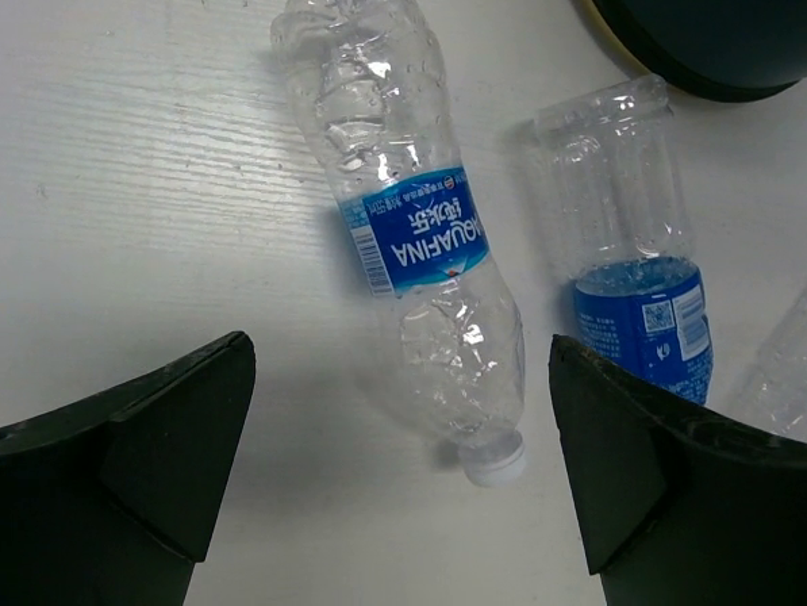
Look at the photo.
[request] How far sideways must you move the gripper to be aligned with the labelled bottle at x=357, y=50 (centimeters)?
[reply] 2.0 cm left
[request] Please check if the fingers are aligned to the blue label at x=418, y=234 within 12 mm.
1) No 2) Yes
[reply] 1
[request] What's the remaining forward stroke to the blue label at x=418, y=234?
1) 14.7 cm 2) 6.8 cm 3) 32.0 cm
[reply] 2
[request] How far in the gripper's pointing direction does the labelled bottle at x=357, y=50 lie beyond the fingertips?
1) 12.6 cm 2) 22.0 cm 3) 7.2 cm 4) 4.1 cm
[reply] 1
